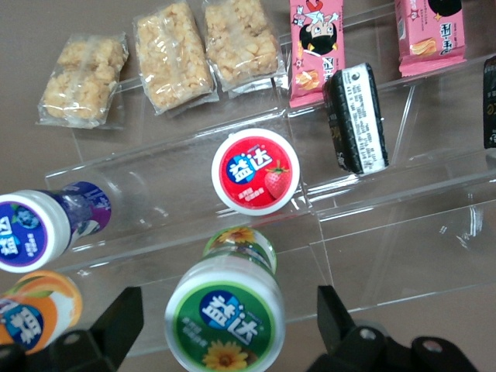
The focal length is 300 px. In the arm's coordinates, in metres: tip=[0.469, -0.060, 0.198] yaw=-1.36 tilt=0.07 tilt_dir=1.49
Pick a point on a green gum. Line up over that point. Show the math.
Green gum: pixel (224, 315)
Spot straight below the gripper: (232, 289)
Gap right in the picture: about 0.000 m
Gap up in the picture: about 0.000 m
Picture right, in the arm's axes = (cos(yaw), sin(yaw)) = (cos(-1.36), sin(-1.36)) = (0.209, -0.978)
Picture up, in the arm's axes = (-sin(yaw), cos(yaw)) = (0.978, 0.209)
Move = gap right * picture right + gap up * picture up = 0.000 * (0.209, -0.978) + 0.000 * (0.978, 0.209) = (0.000, 0.000) m
New position = tip + move = (0.469, -0.060) + (0.000, 0.000) = (0.469, -0.060) m
Distance to move = sqrt(0.000^2 + 0.000^2) = 0.000 m
Lined up to begin with (within 0.02 m)? 0.000 < 0.02, so yes
